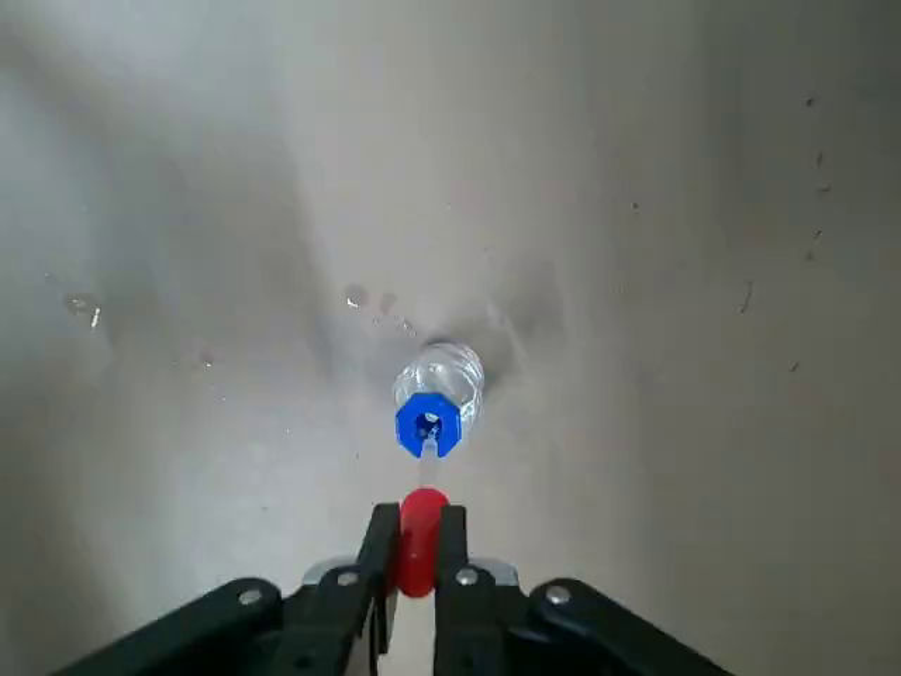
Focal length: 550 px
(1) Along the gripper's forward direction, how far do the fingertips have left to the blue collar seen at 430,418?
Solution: Approx. 14.1 cm.
